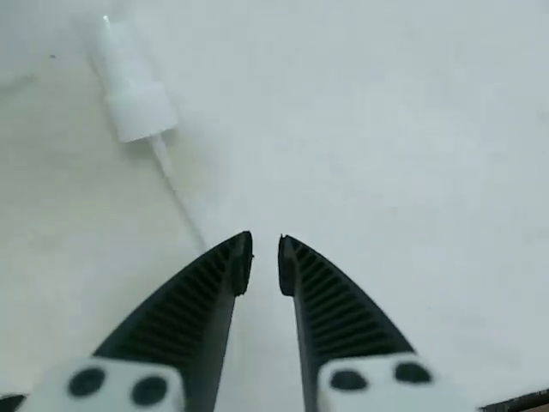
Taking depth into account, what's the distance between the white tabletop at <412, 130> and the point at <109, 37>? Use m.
0.129
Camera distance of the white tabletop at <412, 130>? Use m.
0.170
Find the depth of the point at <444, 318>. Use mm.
202
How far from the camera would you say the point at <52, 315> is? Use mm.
184
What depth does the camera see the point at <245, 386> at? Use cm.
20.6
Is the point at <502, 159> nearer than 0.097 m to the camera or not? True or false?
False.
